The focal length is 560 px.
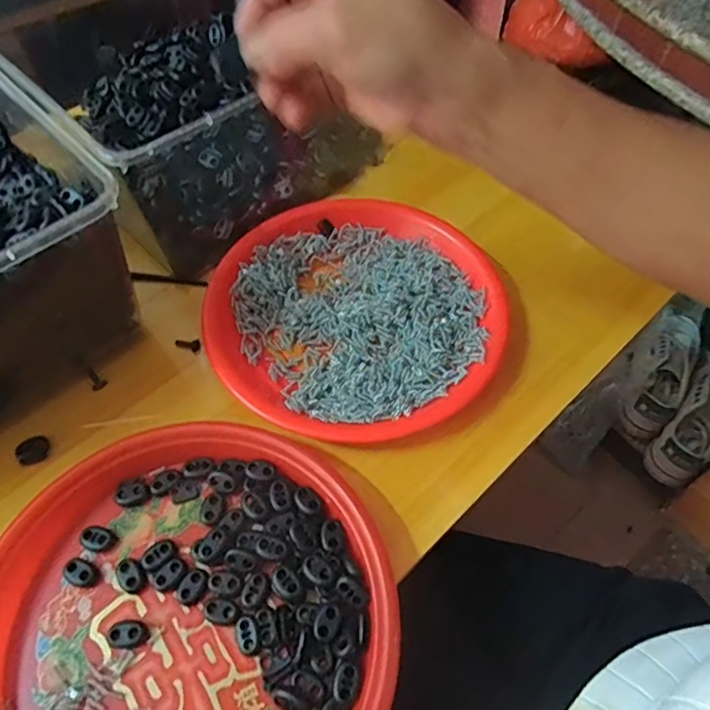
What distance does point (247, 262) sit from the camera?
1.525 feet

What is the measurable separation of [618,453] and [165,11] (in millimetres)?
1081

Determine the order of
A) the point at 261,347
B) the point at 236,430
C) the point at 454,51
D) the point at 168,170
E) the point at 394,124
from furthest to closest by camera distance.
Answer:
the point at 168,170
the point at 261,347
the point at 236,430
the point at 394,124
the point at 454,51

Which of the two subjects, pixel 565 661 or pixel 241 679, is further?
pixel 565 661

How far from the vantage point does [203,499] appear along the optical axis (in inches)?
14.46

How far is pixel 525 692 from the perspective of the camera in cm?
43.9

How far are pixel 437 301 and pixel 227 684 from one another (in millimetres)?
296

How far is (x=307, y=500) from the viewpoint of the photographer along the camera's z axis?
35.7cm

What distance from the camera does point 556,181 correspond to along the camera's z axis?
28.1 cm

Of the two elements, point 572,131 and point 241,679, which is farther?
point 241,679

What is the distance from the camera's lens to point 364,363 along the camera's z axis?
0.417 m

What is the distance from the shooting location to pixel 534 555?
1.566 ft

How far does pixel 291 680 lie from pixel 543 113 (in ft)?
1.045

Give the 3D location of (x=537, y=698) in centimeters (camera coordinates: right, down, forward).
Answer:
(14.2, 26.7, 43.5)

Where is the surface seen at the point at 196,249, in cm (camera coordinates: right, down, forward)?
(-13.5, -8.9, 47.5)

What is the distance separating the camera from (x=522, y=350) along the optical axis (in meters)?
0.423

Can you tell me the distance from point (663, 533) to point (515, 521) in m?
0.228

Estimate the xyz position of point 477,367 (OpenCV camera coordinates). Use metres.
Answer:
(0.089, 0.009, 0.404)

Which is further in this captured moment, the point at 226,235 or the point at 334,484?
the point at 226,235

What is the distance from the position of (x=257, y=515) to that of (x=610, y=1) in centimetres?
64.8

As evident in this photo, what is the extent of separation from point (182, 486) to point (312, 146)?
0.335 meters

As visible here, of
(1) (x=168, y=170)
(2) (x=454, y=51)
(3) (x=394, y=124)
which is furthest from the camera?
(1) (x=168, y=170)

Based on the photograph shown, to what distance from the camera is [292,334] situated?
17.21 inches
